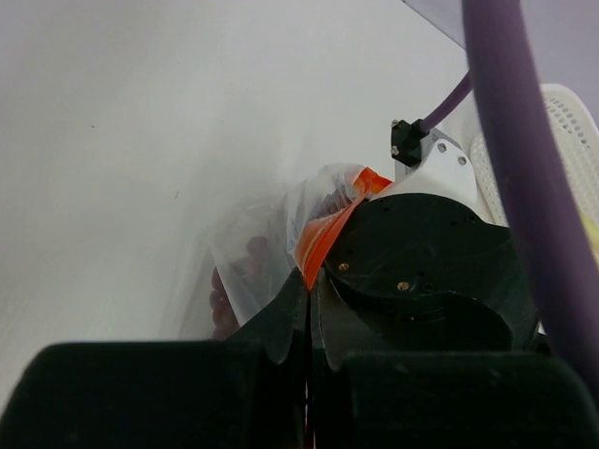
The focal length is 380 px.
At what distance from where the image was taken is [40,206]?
28.2cm

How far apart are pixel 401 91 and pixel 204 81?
271mm

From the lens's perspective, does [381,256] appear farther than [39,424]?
Yes

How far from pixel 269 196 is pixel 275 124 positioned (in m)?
0.081

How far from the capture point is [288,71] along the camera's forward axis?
0.426m

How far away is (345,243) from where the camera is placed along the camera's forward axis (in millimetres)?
136

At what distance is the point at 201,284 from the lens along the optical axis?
0.320 m

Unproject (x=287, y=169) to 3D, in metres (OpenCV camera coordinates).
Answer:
(-0.012, -0.056, 0.391)

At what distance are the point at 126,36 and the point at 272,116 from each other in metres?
0.151

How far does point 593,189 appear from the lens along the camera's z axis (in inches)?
23.27

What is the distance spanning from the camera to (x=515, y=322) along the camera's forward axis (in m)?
0.101

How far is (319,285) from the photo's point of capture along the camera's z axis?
122mm

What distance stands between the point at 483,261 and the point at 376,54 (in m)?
0.462

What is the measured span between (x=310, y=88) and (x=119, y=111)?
0.207 meters

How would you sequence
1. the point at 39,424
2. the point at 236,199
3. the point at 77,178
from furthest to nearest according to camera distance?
the point at 236,199, the point at 77,178, the point at 39,424

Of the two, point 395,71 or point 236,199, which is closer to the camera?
point 236,199

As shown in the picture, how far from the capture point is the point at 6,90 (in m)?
0.292

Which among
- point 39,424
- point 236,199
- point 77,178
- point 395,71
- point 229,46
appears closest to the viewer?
point 39,424

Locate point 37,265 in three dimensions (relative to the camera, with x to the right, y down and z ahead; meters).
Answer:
(-0.186, 0.029, 0.271)

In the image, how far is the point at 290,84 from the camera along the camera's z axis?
0.422 metres

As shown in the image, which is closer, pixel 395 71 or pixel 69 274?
pixel 69 274

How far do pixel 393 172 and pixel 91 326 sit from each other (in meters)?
0.351

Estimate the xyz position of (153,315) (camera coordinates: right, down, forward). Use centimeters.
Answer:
(-11.4, 7.1, 29.8)
